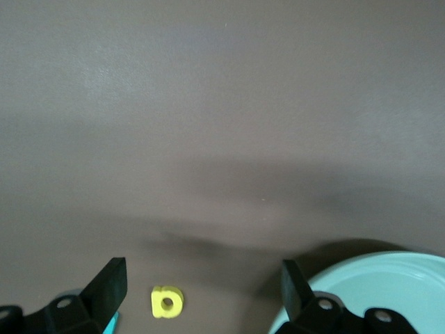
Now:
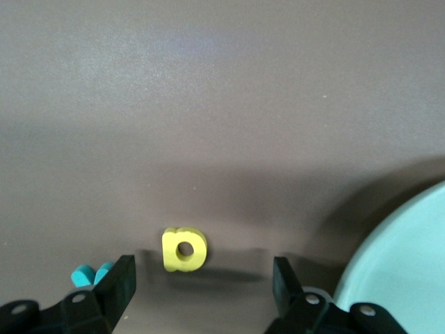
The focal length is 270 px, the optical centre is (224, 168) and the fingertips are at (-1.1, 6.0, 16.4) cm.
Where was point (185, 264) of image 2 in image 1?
[168, 313]
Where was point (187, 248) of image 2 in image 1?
[169, 300]
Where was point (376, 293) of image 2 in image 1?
out of view
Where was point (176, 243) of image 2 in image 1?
[161, 299]
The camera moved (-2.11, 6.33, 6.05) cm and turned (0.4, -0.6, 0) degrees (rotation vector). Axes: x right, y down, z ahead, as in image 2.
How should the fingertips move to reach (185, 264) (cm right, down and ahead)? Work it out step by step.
In image 1: (168, 313)
Lens distortion: small
Without the rotation = (168, 313) rotated by (-0.4, 0.6, 0) degrees = (171, 315)
Parallax in y = 315 − 264 = 51 px
Pixels from centre = 315 − 168 = 147 px
Depth = (focal length × move down − pixels from centre × move ahead) ÷ parallax = (270 × 6.33 − 147 × 6.05) ÷ 51 = (1709.1 − 889.35) ÷ 51 = 819.75 ÷ 51 = 16.1 cm
Right of the camera = (x − centre x) × depth ÷ focal length = (185 − 224) × 16.1 ÷ 270 = -2.3 cm
Down from the camera = (y − centre y) × depth ÷ focal length = (264 − 168) × 16.1 ÷ 270 = 5.7 cm
Offset = (right, down, depth) − fingertips = (-2.3, 5.7, 16.1) − (-1.1, 6.0, 16.4) = (-1.2, -0.3, -0.3) cm
Between the fingers? yes
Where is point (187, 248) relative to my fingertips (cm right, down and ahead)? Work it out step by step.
In image 1: (169, 300)
Lens distortion: small
Without the rotation = (169, 300) rotated by (-0.4, 0.6, 0) degrees = (172, 302)
Parallax in y = 302 − 248 = 54 px
Pixels from centre = 302 − 168 = 134 px
Depth = (focal length × move down − pixels from centre × move ahead) ÷ parallax = (270 × 6.33 − 134 × 6.05) ÷ 54 = (1709.1 − 810.7) ÷ 54 = 898.4 ÷ 54 = 16.6 cm
Right of the camera = (x − centre x) × depth ÷ focal length = (187 − 224) × 16.6 ÷ 270 = -2.3 cm
Down from the camera = (y − centre y) × depth ÷ focal length = (248 − 168) × 16.6 ÷ 270 = 4.9 cm
Offset = (right, down, depth) − fingertips = (-2.3, 4.9, 16.6) − (-1.1, 6.0, 16.4) = (-1.2, -1.1, 0.2) cm
Between the fingers? maybe
